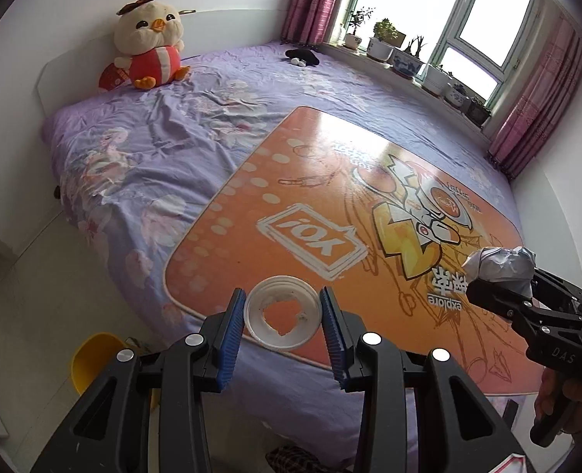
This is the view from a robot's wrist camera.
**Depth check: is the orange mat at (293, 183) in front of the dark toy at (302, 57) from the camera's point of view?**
yes

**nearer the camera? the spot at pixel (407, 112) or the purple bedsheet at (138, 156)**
the purple bedsheet at (138, 156)

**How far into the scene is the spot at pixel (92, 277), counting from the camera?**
~76.2 cm

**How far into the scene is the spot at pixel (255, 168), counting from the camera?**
~24.6 cm

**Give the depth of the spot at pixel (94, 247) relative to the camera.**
~43.5 cm

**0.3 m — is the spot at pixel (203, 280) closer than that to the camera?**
yes

